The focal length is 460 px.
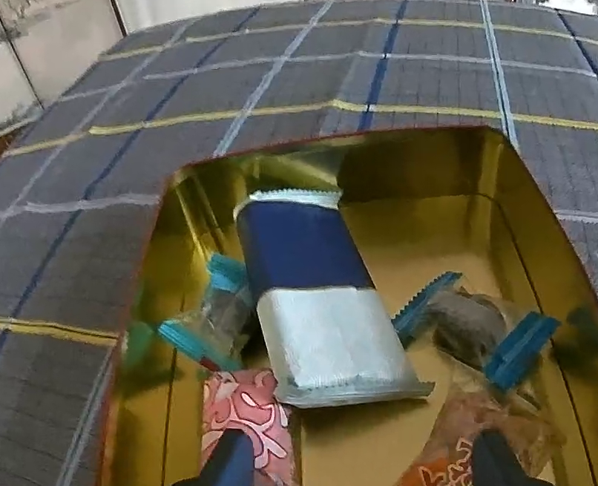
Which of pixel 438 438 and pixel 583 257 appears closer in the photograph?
pixel 438 438

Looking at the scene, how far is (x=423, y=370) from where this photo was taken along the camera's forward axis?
18.4 cm

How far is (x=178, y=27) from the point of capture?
0.640 m

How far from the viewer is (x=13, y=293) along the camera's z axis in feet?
0.927

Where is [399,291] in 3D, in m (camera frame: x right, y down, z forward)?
(0.048, 0.023, 0.216)

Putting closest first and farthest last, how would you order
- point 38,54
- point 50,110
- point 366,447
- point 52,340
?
point 366,447 < point 52,340 < point 50,110 < point 38,54

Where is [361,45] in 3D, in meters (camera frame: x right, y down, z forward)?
(0.058, -0.208, 0.443)

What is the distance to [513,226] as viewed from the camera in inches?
8.43

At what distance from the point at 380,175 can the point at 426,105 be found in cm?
13.0

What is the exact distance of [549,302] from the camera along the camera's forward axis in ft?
0.583

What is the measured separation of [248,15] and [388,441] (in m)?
0.603

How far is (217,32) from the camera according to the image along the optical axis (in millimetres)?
567

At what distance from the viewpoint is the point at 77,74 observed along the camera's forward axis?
1272 mm

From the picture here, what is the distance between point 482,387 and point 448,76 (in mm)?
300

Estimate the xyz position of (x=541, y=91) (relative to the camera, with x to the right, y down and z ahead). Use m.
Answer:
(0.200, -0.139, 0.337)

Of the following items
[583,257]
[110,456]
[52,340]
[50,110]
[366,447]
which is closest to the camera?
[110,456]

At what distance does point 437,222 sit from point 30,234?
306mm

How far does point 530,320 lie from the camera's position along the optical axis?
0.543 feet

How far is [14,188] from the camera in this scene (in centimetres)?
39.4

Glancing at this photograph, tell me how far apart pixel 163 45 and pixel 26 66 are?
3.544ft

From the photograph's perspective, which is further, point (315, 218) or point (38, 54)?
point (38, 54)

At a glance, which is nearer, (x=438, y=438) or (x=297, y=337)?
(x=438, y=438)

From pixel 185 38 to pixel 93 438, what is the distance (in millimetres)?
544
